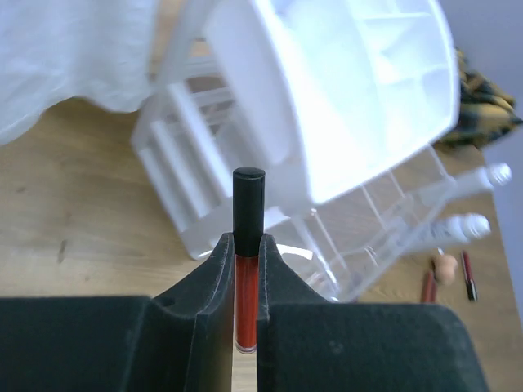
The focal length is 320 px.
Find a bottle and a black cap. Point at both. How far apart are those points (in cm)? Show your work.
Bottle: pixel (458, 229), depth ≈ 46.1 cm
Black cap: pixel (248, 179), depth ≈ 13.1 cm
Gap across the image ≈ 29.5 cm
Depth gap = 46.1 − 13.1 = 33.0 cm
Straight-line distance = √(gap across the image² + depth gap²) = √(29.5² + 33.0²) = 44.3 cm
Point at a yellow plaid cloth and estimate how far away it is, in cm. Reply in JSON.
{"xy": [487, 118], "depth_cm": 68.3}
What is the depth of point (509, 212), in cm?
80.7
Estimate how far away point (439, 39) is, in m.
0.302
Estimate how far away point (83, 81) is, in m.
0.218
